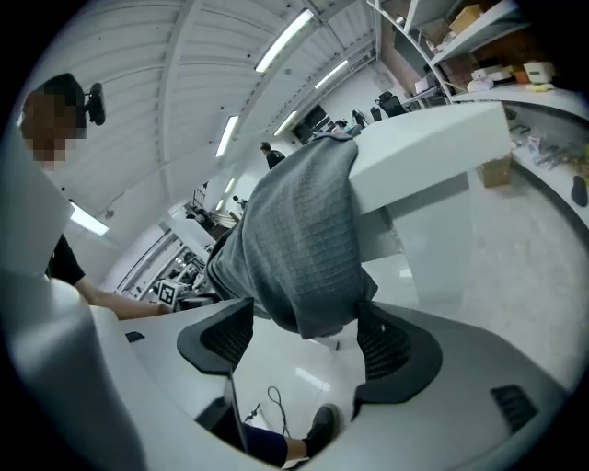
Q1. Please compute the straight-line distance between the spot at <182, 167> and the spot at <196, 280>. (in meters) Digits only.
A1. 2.83

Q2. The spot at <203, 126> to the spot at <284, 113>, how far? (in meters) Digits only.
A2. 3.12

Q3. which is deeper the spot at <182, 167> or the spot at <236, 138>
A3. spot at <236, 138>

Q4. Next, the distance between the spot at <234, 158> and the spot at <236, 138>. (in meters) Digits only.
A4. 1.76

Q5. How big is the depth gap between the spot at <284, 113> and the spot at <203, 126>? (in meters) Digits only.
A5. 1.89

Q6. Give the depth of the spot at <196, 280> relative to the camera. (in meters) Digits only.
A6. 2.89

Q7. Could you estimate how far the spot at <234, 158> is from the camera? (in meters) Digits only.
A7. 4.65

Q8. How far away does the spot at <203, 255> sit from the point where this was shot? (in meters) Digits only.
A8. 3.29

